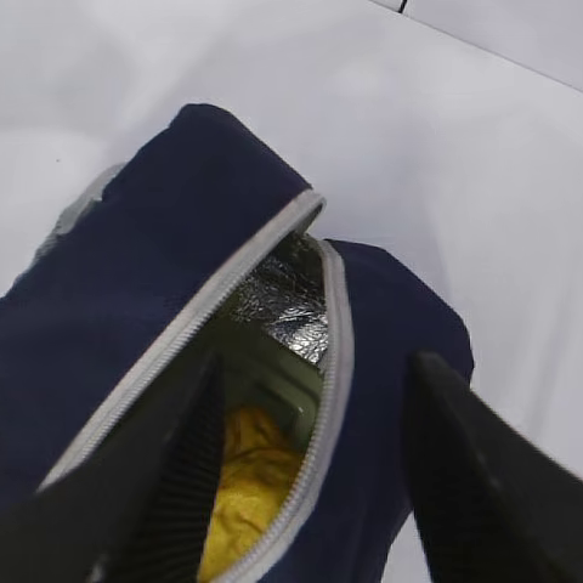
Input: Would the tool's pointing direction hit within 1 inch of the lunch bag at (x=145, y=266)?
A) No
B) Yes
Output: A)
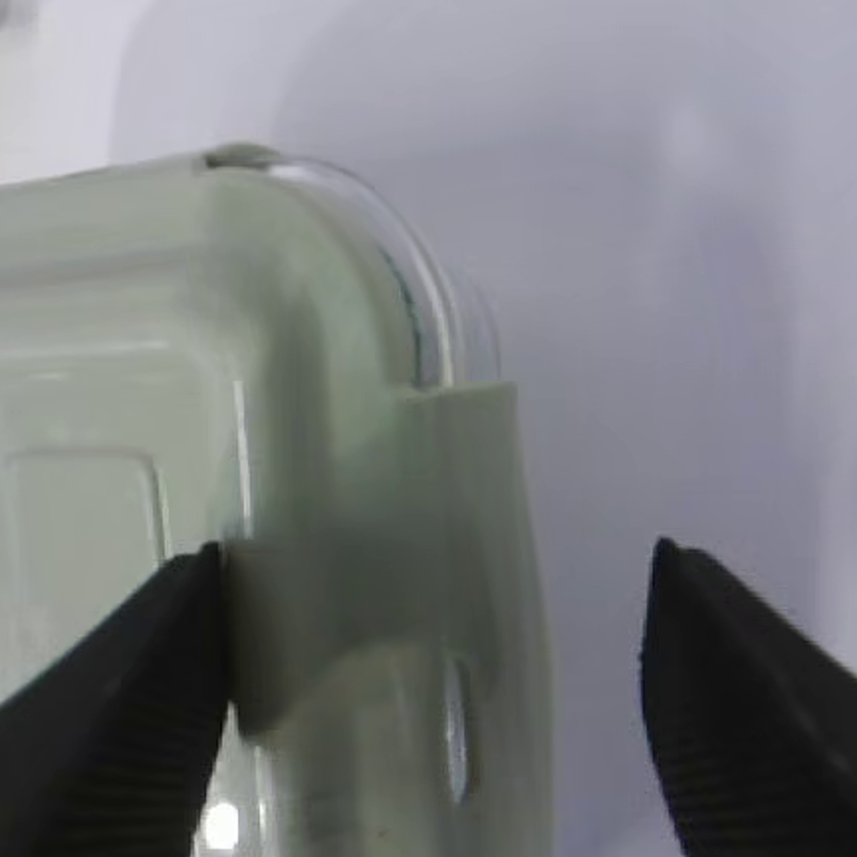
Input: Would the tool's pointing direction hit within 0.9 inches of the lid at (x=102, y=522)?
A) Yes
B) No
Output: B)
